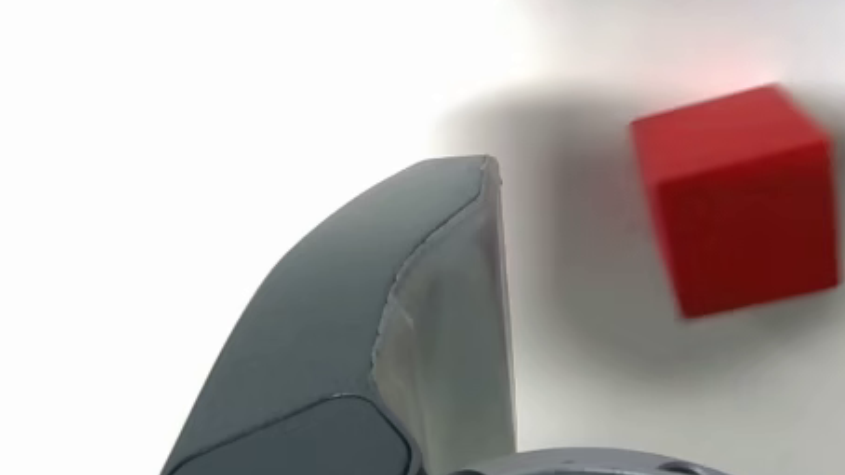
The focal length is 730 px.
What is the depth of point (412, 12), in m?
0.186
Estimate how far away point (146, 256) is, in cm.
22.2
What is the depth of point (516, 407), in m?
0.246
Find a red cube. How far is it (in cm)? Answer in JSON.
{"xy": [737, 174], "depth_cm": 16.2}
